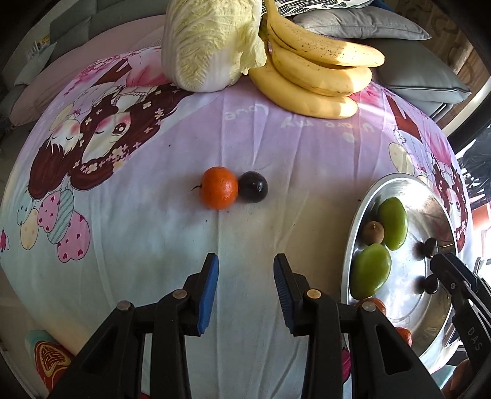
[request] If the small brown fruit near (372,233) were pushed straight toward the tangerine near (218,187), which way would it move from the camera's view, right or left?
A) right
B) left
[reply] B
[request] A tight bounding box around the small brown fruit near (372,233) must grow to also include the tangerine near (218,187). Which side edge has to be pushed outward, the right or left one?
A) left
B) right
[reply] A
